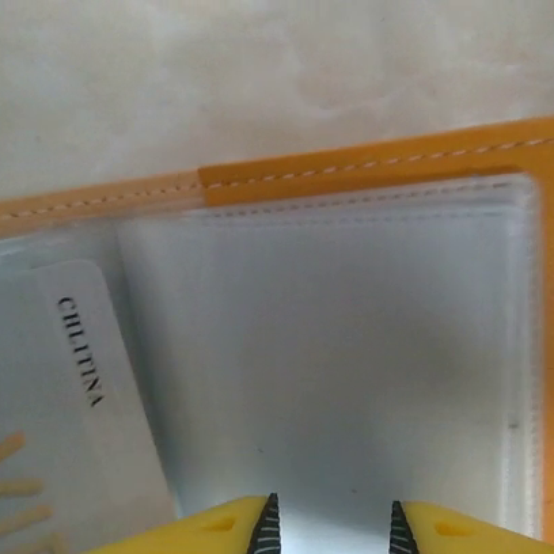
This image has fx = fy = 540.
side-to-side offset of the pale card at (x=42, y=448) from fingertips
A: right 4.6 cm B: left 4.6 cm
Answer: B: left 4.6 cm
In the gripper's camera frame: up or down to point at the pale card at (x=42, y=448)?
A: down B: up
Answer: B: up
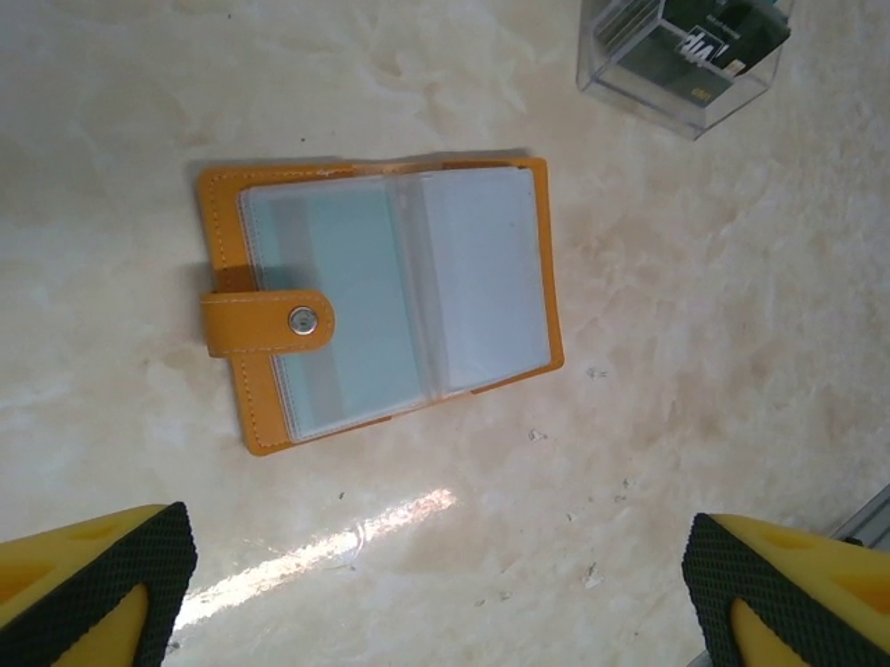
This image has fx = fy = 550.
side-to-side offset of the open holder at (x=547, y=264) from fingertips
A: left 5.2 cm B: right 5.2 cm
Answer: B: right 5.2 cm
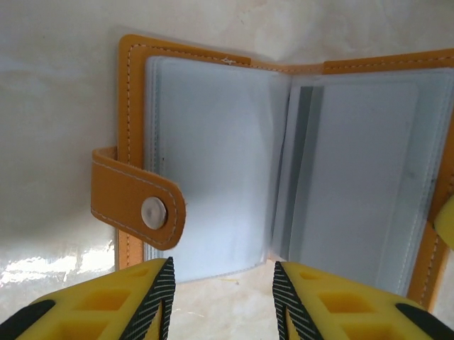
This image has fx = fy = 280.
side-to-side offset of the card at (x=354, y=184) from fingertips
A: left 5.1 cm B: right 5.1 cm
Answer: B: right 5.1 cm
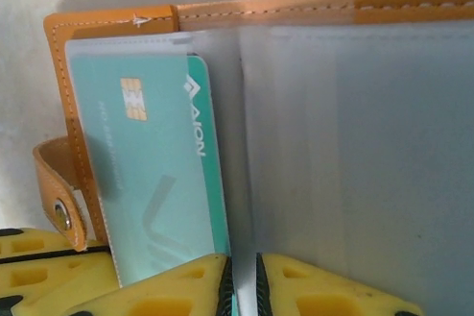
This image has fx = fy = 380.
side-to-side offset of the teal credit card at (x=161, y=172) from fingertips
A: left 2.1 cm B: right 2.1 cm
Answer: A: left 2.1 cm
